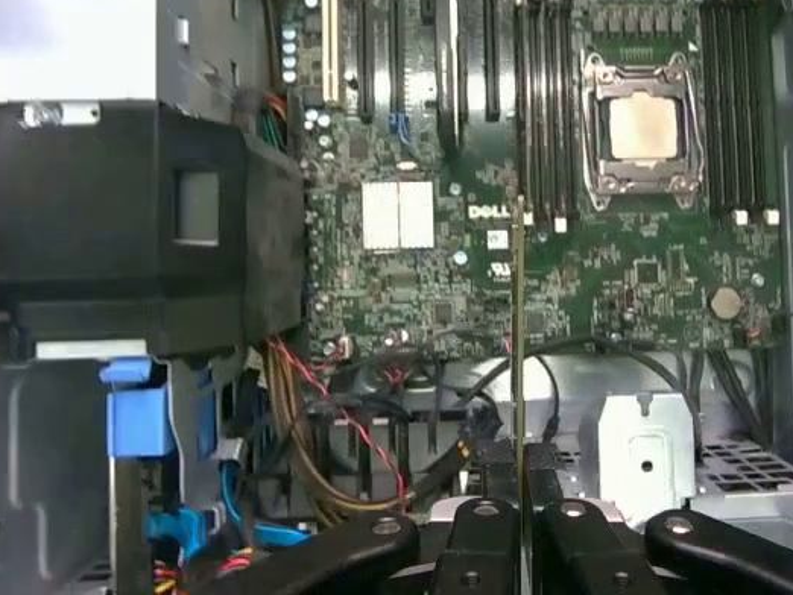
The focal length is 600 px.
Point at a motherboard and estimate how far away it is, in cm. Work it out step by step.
Position in the image: (567, 62)
Endpoints: (305, 148), (768, 114)
Size in the image = sqrt((768 - 305)**2 + (148 - 114)**2) = 464 px
Real size ~ 30.3 cm
Depth = focal length * real size / size in the image = 600 * 30.3 / 464 = 39.2 cm
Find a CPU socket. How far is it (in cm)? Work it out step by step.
Position in the image: (641, 132)
Endpoints: (640, 67), (644, 193)
Size in the image = sqrt((644 - 640)**2 + (193 - 67)**2) = 126 px
Real size ~ 8.2 cm
Depth = focal length * real size / size in the image = 600 * 8.2 / 126 = 39.0 cm
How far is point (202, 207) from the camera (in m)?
0.253
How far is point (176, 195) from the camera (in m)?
0.248
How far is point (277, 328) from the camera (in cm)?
31.2
